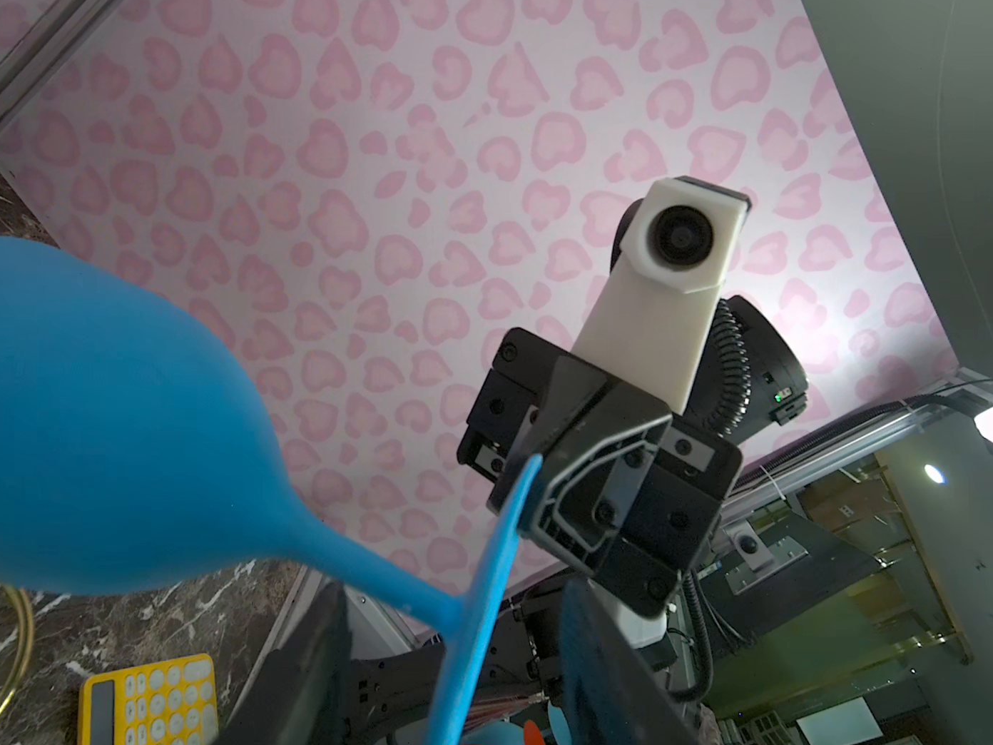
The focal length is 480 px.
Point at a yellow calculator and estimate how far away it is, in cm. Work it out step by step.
Position in the image: (150, 713)
Edges: (79, 708), (216, 708)
Size in pixels = 216 - 79 = 137 px
Physical size: about 13.1 cm
Depth = focal length * physical size / size in pixels = 480 * 13.1 / 137 = 45.9 cm
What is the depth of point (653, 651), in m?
0.40
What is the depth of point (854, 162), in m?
0.61
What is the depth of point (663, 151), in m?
0.62
